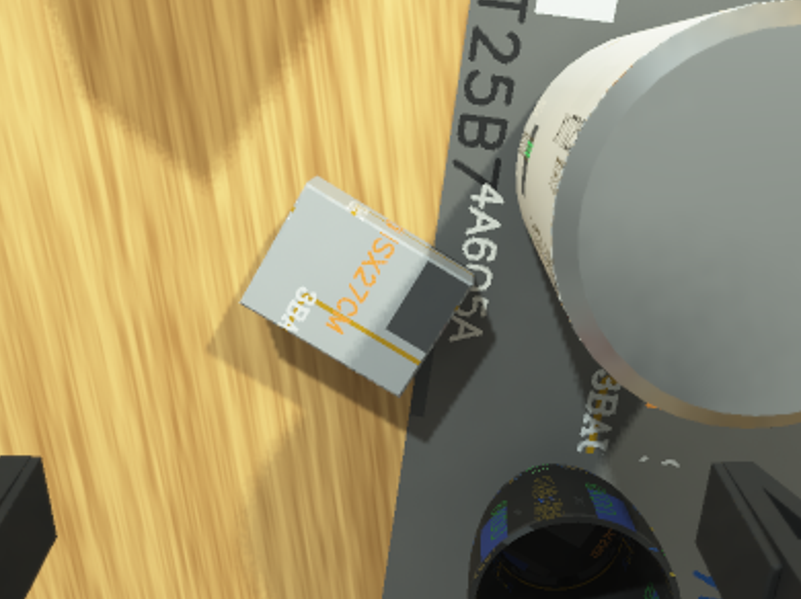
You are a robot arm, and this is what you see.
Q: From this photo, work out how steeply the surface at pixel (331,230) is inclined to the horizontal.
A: Approx. 0 degrees.
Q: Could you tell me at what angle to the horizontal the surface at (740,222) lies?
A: Approx. 0 degrees.
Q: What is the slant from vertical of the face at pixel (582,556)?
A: Approx. 89 degrees.
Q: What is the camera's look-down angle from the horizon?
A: Approx. 76 degrees.
